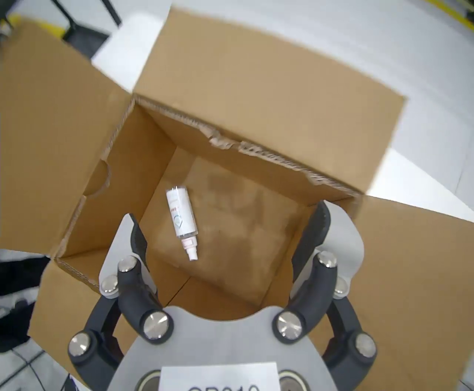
The physical width of the spray bottle at pixel (182, 217) comes out to 3.8cm.
distance from the spray bottle at pixel (182, 217) to the open cardboard box at pixel (259, 93) is roughly 22.9cm
The physical length of the spray bottle at pixel (182, 217) comes to roughly 13.7cm.
